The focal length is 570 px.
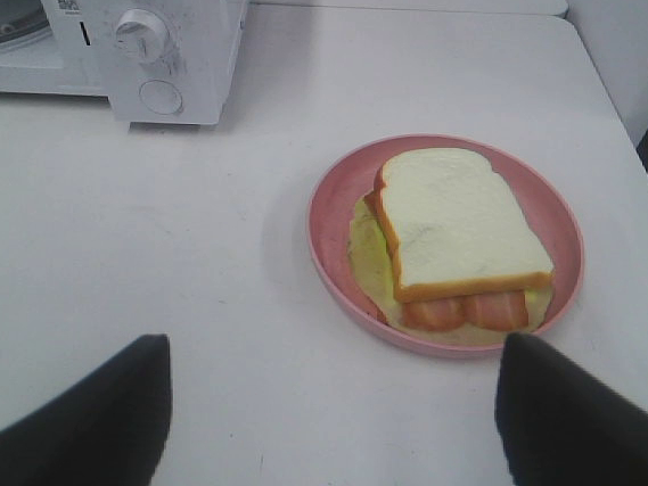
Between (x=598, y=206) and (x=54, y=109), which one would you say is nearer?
(x=598, y=206)

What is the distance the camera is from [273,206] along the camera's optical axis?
476mm

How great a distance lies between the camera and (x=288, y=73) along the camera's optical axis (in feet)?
1.949

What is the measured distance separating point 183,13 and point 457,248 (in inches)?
10.55

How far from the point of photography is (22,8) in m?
0.526

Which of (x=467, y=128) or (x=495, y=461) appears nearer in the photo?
(x=495, y=461)

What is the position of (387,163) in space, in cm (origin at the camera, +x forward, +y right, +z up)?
(44.0, 5.0, 6.2)

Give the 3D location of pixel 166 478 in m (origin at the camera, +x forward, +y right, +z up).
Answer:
(0.342, -0.092, -0.138)

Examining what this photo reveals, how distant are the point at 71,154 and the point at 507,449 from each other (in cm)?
48.9

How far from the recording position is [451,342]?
383 millimetres

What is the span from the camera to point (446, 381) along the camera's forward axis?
38.1 cm

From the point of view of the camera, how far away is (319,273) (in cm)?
40.8

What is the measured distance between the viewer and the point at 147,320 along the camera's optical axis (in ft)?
1.336

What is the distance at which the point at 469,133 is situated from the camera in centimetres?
54.0

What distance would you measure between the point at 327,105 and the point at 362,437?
12.99 inches

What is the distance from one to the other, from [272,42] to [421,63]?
166 mm

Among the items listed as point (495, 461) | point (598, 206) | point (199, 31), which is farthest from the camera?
point (598, 206)
